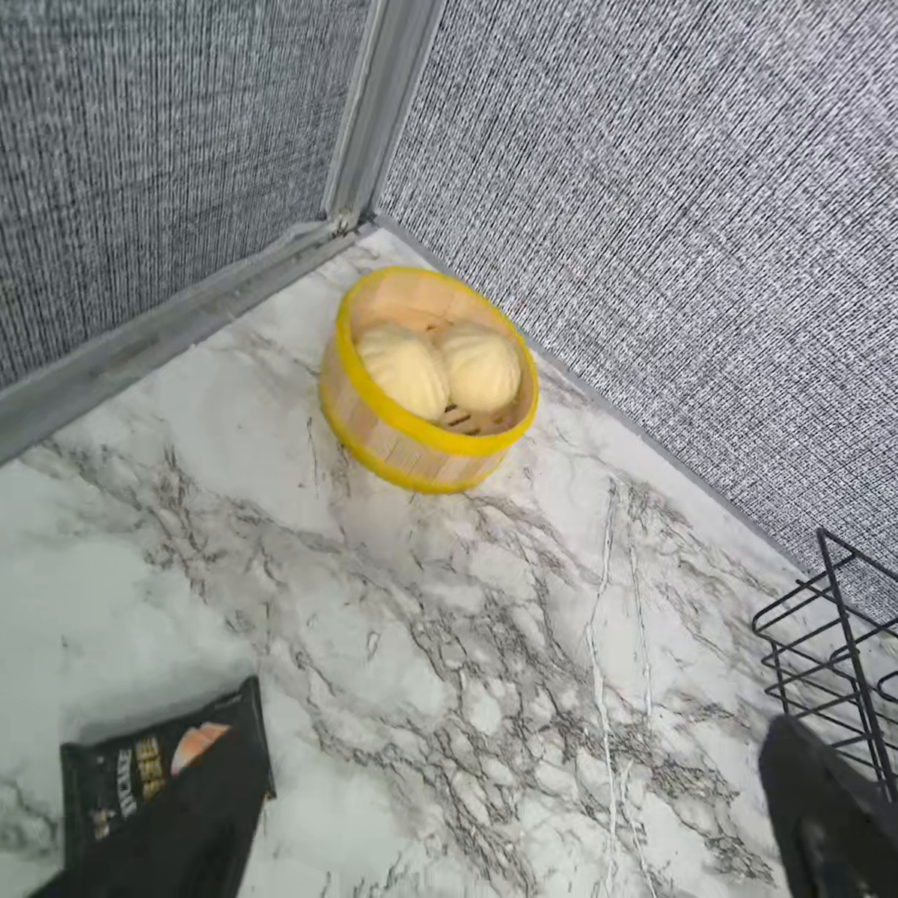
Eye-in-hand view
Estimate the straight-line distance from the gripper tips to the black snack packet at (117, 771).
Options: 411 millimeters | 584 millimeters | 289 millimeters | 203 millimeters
203 millimeters
